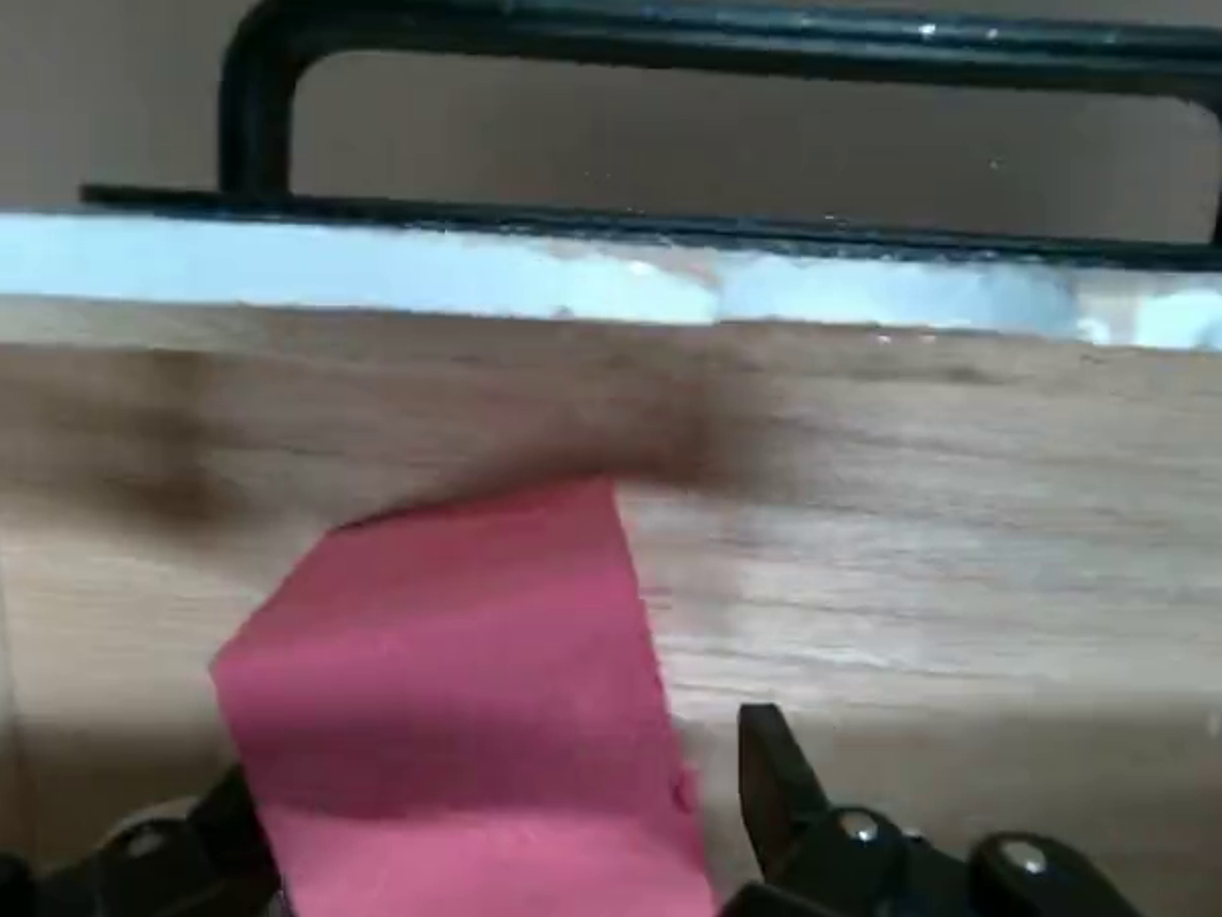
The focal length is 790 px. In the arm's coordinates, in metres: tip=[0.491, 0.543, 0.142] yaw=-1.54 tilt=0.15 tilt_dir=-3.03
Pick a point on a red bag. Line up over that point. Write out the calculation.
Red bag: at (464, 721)
Going straight down, the gripper lands at: (534, 715)
Offset right in the image ≈ -0.008 m
Offset up in the image ≈ 0.026 m
Image right, in the arm's axes = (cos(yaw), sin(yaw)) = (cos(-1.54), sin(-1.54)) = (0.031, -1.000)
Image up, in the arm's axes = (-sin(yaw), cos(yaw)) = (1.000, 0.031)
Move = offset right × image right + offset up × image up = -0.008 × (0.031, -1.000) + 0.026 × (1.000, 0.031) = (0.026, 0.009) m
Goal = tip + move = (0.491, 0.543) + (0.026, 0.009) = (0.517, 0.552) m
Distance to move = √(0.026² + 0.009²) = 0.028 m
Lined up before the move (within 0.02 m)? 0.028 ≥ 0.02, so no
